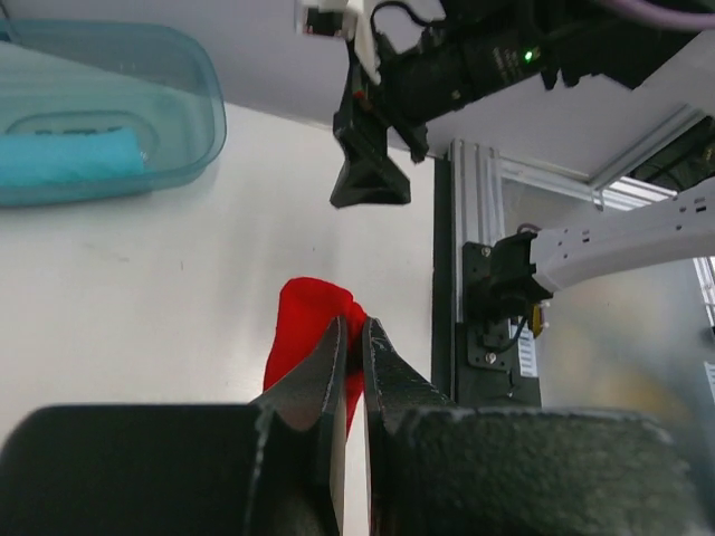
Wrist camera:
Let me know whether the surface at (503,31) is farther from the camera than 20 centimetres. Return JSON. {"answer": true}
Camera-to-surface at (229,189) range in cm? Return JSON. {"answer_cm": 62}
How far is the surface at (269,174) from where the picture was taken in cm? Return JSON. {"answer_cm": 65}
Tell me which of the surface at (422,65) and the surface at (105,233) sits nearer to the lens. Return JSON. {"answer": "surface at (422,65)"}
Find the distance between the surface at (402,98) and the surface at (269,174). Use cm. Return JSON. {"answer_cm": 36}
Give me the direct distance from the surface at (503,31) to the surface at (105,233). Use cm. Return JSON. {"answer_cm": 50}
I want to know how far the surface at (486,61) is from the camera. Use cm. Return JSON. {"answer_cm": 29}
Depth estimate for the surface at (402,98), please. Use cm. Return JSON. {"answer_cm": 33}
